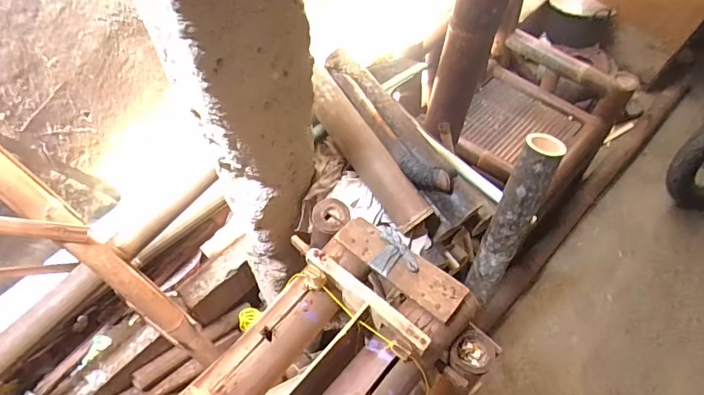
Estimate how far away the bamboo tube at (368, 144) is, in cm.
83.8
